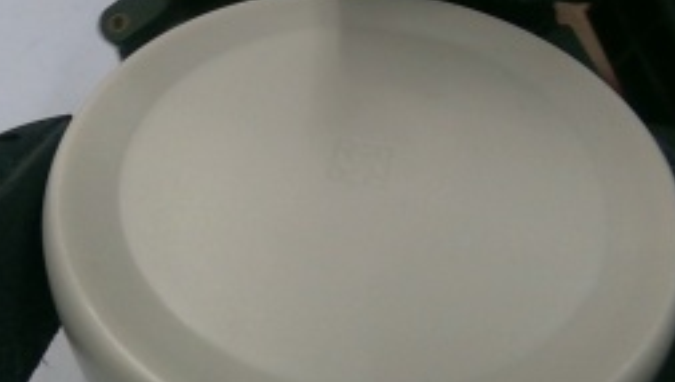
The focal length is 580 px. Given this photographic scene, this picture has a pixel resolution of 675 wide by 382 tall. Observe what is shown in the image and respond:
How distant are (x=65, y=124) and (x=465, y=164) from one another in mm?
60

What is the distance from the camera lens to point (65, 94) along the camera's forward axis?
0.995 feet

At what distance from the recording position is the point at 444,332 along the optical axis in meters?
0.07

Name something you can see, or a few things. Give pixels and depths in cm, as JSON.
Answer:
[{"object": "lid", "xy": [358, 228], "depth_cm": 7.3}]

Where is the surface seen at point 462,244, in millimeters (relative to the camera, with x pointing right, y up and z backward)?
(15, -7, -72)

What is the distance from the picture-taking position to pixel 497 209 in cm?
7.6

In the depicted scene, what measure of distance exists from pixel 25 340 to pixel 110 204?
0.03 meters

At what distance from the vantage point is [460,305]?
67 mm

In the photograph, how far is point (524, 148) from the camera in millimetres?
82

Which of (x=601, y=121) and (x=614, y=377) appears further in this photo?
(x=601, y=121)

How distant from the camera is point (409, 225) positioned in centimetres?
7.4

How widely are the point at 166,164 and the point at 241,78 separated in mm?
19

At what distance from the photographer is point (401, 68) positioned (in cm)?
9.0

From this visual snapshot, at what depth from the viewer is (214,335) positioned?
0.06m

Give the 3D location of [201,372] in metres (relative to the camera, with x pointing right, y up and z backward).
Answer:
(-0.014, -0.019, -0.060)

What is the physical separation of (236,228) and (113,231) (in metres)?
0.01

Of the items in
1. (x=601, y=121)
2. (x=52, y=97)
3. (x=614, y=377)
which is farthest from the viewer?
(x=52, y=97)
